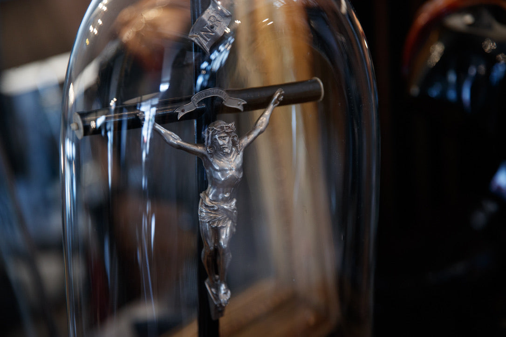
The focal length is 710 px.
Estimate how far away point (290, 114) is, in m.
0.61
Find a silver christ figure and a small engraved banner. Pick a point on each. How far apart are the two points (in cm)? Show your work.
Silver christ figure: at (220, 193), depth ≈ 57.2 cm
Small engraved banner: at (209, 94), depth ≈ 56.6 cm
Difference across the image ≈ 8.0 cm
Depth difference = 57.2 - 56.6 = 0.6 cm
Distance = √(difference across the image² + depth difference²) = √(8.0² + 0.6²) = 8.0 cm
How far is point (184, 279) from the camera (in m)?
0.60
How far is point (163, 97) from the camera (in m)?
0.57
